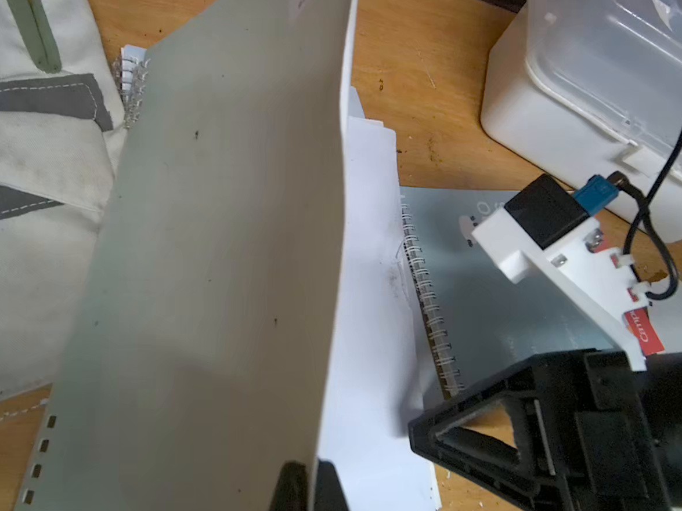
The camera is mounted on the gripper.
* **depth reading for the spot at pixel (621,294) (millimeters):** 187
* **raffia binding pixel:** not in this picture
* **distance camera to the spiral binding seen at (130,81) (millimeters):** 238
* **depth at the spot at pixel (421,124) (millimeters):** 362
